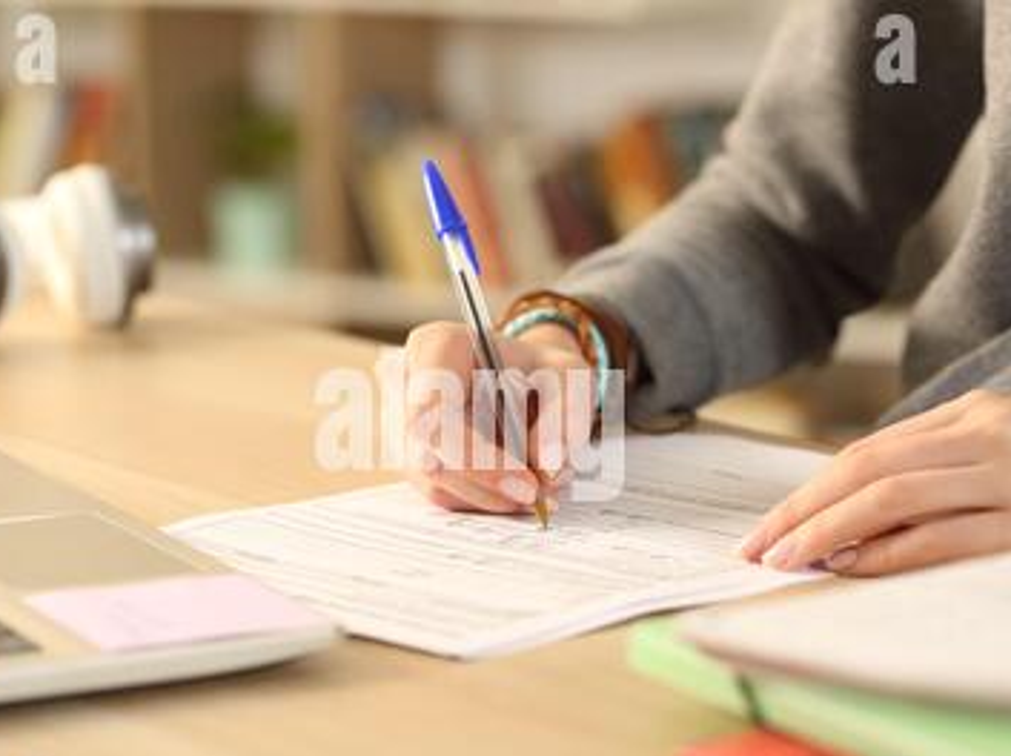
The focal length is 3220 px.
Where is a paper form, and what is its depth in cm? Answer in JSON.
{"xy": [514, 556], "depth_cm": 111.1}
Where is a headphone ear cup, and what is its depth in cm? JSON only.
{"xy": [87, 247], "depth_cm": 151.2}
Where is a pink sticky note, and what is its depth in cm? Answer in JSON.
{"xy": [170, 611], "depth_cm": 100.2}
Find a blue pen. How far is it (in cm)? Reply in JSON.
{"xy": [476, 310], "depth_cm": 119.9}
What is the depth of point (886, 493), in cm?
106.3
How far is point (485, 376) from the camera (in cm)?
120.8
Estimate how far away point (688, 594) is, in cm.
106.3
